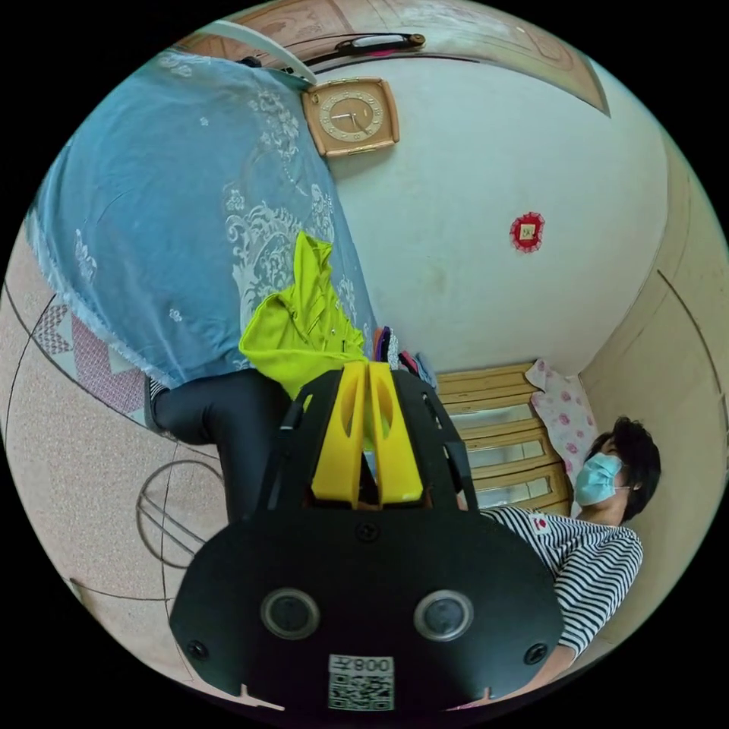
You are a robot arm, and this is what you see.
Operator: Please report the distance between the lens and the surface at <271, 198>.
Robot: I'd say 0.52 m.
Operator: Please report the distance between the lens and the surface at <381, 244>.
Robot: I'd say 1.57 m.
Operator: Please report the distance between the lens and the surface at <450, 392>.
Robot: I'd say 2.93 m.
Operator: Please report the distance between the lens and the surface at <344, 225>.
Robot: I'd say 1.28 m.
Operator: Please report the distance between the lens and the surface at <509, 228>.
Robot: I'd say 1.30 m.
